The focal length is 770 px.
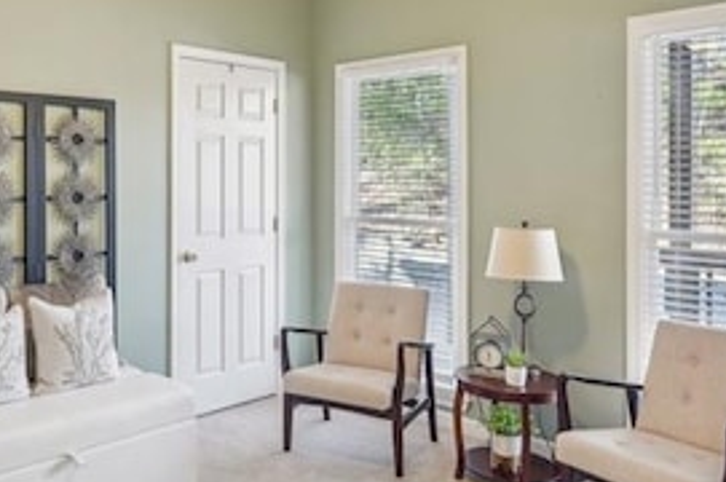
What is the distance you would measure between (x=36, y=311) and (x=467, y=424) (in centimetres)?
237

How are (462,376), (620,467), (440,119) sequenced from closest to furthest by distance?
(620,467) < (462,376) < (440,119)

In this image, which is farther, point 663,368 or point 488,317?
point 488,317

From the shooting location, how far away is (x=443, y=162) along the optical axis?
4.64m

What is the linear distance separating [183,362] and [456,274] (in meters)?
1.65

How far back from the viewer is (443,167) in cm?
464

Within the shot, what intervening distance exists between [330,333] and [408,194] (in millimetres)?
1050

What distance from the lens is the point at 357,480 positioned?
374 centimetres

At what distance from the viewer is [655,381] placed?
346 cm

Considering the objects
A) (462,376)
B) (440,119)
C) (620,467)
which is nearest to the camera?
(620,467)

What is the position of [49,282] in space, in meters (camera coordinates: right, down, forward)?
(-1.57, 0.21, 3.65)

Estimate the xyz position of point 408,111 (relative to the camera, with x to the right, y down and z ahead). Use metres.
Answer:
(0.25, -0.80, 4.76)

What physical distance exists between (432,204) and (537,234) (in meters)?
0.92

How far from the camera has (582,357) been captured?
4.12 meters

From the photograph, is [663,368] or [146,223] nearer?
[663,368]

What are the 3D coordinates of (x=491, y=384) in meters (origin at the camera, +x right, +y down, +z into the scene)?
(0.55, 0.64, 3.72)

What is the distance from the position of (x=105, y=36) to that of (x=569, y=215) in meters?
2.59

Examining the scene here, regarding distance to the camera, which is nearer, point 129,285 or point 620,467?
point 620,467

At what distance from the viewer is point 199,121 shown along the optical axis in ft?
14.5

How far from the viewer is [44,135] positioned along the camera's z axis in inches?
142

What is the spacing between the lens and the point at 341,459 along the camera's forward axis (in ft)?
13.1

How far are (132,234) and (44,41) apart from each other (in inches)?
44.9

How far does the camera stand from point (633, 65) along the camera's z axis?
3.86m
